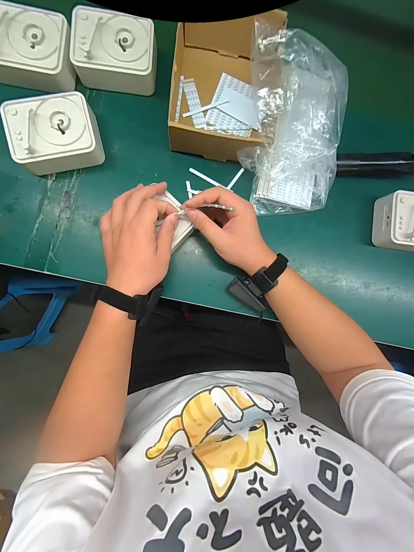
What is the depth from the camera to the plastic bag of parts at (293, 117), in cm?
36.3
